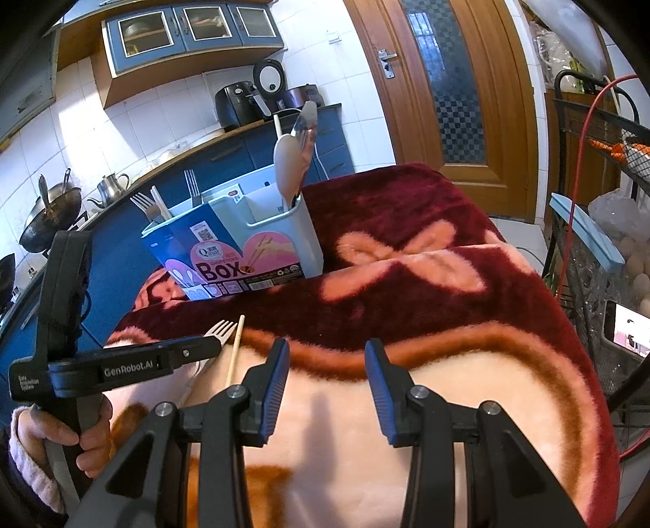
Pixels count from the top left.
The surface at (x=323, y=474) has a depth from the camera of 105 millimeters.
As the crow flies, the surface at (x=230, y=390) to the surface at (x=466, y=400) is 122 millimeters.
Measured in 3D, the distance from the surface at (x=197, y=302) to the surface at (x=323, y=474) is 250 millimeters.
